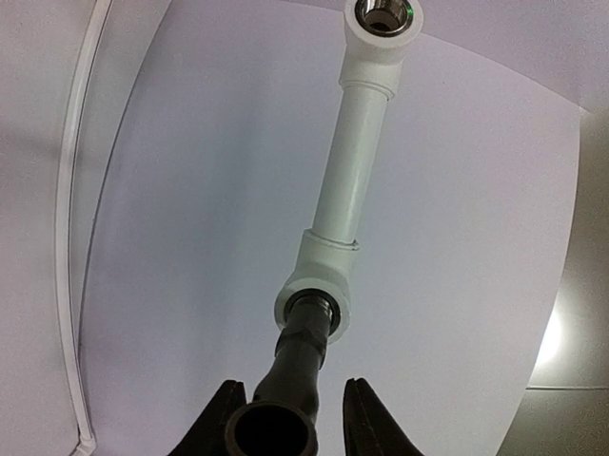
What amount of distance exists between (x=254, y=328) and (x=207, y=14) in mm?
598

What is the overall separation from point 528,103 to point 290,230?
0.551 metres

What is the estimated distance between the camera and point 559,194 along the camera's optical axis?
0.523 metres

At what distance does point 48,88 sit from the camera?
313 mm

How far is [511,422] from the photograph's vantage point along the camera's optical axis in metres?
0.528

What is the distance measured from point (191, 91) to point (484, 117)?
0.545 m

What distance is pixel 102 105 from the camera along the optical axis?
1.454 ft

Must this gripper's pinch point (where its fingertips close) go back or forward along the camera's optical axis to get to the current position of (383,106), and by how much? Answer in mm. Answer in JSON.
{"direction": "forward", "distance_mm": 83}

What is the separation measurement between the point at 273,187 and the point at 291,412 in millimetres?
483

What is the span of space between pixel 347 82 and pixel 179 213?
1.413 feet

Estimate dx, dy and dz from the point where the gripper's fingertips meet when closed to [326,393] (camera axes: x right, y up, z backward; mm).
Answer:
(52, -241, -434)

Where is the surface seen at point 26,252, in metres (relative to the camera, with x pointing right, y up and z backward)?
(-0.378, -0.033, -0.346)

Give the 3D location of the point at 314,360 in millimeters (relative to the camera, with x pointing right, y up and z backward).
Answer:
(6, -44, -102)

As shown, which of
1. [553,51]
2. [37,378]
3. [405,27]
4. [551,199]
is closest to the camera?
[405,27]

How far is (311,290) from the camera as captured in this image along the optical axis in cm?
15.6

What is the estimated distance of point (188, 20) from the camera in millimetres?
532

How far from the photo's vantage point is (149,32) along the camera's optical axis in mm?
496

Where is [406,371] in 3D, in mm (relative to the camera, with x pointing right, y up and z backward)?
(196, -258, -527)

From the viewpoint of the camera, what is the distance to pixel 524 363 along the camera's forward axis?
525 millimetres

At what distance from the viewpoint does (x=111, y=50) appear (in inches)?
16.33

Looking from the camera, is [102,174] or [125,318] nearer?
[102,174]

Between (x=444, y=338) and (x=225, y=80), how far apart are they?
60.7 centimetres

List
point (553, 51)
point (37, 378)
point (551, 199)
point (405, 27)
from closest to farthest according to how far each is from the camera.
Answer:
point (405, 27) → point (37, 378) → point (553, 51) → point (551, 199)

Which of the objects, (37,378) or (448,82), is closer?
(37,378)

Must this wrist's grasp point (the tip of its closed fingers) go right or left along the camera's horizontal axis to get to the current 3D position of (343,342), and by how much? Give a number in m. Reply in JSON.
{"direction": "right", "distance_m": 0.078}

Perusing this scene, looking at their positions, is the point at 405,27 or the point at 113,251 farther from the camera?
the point at 113,251

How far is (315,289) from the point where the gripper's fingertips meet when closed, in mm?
68
